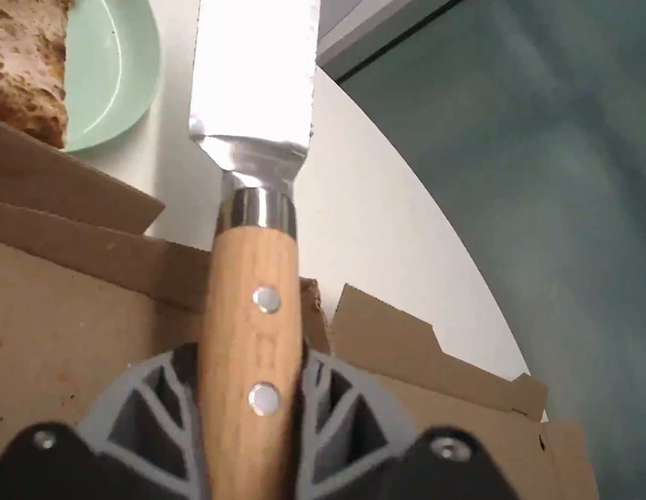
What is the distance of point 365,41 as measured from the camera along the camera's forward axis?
3.310 feet

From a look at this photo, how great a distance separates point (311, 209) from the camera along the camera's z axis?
32.0 centimetres

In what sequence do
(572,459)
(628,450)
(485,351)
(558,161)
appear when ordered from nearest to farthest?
(485,351)
(572,459)
(628,450)
(558,161)

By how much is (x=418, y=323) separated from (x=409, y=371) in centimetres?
3.6

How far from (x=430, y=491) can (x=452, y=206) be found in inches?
32.87

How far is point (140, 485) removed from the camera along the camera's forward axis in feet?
0.212

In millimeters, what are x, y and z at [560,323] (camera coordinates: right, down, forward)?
(346, 107, 710)

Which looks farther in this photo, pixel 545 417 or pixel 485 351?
pixel 545 417

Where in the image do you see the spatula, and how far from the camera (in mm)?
(257, 30), 168 mm

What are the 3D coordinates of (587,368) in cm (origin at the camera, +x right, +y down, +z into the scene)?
(37.0, 16.5, 67.2)

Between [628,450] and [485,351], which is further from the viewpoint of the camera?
[628,450]

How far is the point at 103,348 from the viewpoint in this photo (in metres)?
0.154

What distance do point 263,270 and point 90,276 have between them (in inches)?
3.52

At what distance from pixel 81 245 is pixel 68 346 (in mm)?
34

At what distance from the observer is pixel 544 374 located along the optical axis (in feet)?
2.312

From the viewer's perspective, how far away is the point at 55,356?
0.456 feet

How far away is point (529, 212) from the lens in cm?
78.0

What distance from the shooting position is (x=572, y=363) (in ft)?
2.250
